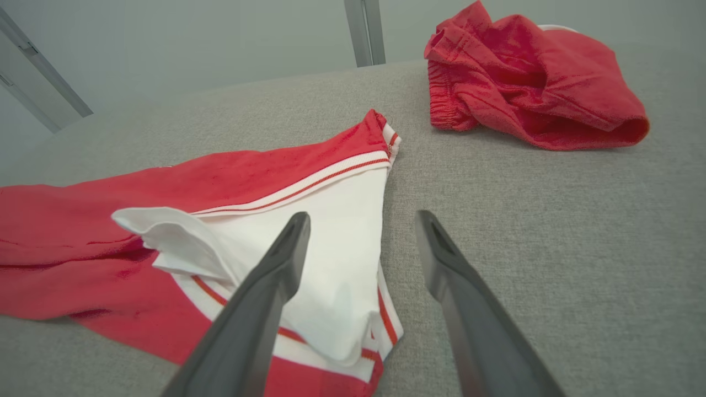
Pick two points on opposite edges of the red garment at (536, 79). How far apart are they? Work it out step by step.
Actual size ≈ 13.6 cm
Opposite edges: (426, 58), (636, 98)
Size in pixels = √((636 - 426)² + (98 - 58)²) = 214 px
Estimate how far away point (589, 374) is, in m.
0.11
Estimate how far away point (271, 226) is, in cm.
17.8
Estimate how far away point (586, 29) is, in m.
0.48
